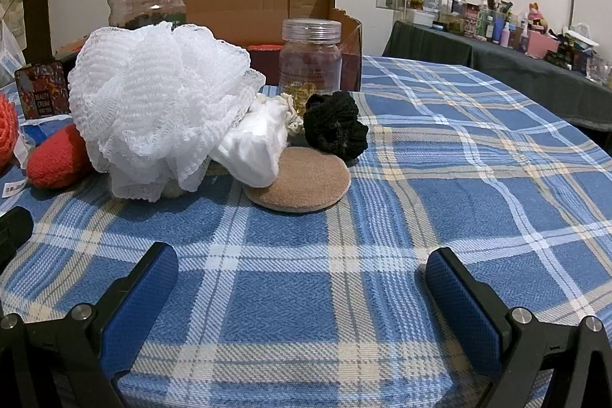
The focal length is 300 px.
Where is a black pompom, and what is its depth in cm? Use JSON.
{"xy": [334, 130], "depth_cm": 16.5}
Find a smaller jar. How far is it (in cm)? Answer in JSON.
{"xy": [309, 57], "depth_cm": 19.0}
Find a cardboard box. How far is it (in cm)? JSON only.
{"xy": [244, 9], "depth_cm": 48.1}
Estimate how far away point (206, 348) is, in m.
0.075
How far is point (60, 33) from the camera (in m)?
1.177
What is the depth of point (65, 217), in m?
0.119
